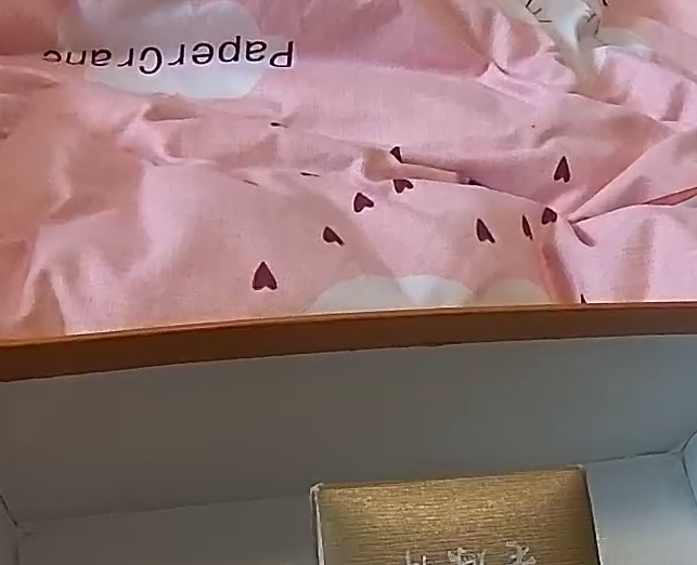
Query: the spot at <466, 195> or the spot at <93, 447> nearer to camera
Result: The spot at <93, 447>.
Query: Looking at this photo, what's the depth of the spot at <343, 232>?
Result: Approx. 37.4 cm.
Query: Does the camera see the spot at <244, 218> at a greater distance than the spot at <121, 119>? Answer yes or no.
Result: No.
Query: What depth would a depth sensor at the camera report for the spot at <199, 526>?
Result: Approx. 29.6 cm.
